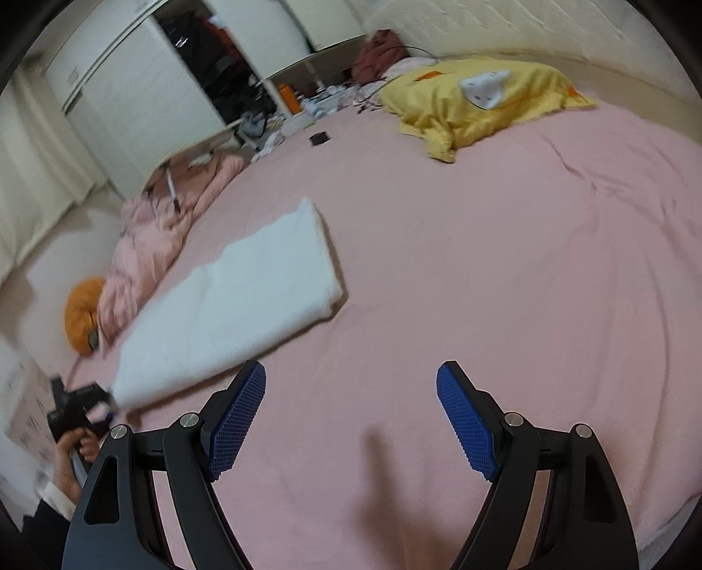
At which pixel can you see the crumpled pink blanket, and how far away, in inches?
(149, 246), 27.5 inches
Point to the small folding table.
I don't see a small folding table.
Find the depth of the spot at (268, 209).
About 22.9 inches from the camera.
Where in the image do you see a pink bed sheet, and how far from the camera (in inches)?
(483, 272), 8.6 inches
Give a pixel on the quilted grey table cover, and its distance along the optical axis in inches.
The camera can't see the quilted grey table cover from here.
From the viewpoint of this shot, is the spot at (284, 81) under 24 inches away? (yes/no)
No
